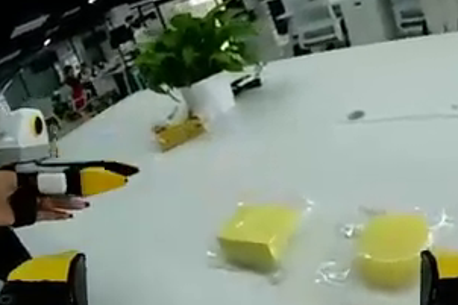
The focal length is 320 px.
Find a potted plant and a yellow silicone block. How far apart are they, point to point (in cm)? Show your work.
Potted plant: at (191, 53), depth: about 80.8 cm
Yellow silicone block: at (393, 242), depth: about 28.1 cm
Offset in the image plane: about 41.4 cm
Depth offset = 80.8 - 28.1 = 52.7 cm
Total distance = sqrt(offset in the image plane^2 + depth offset^2) = sqrt(41.4^2 + 52.7^2) = 67.0 cm
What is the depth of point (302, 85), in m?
0.962
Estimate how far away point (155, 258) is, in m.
0.445
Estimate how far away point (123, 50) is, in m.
5.458
